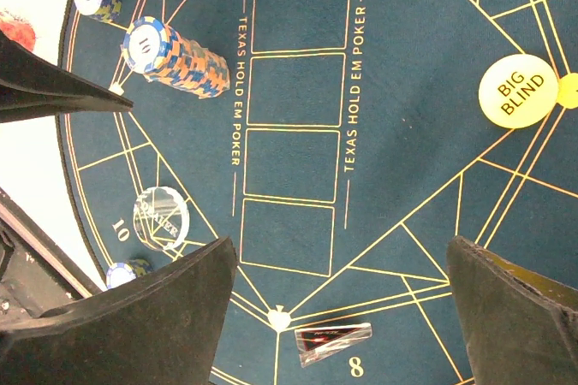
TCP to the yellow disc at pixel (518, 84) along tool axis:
14 centimeters.
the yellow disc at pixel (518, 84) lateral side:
Right.
